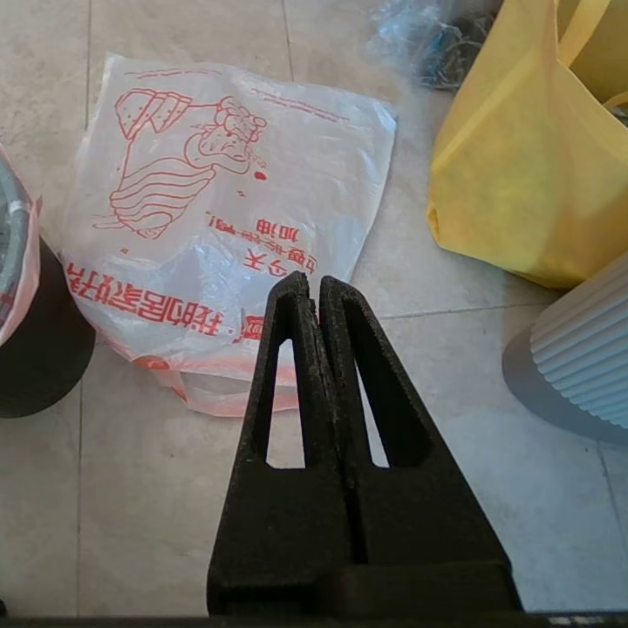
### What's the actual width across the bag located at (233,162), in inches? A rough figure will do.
14in.

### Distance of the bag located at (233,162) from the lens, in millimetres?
636mm.

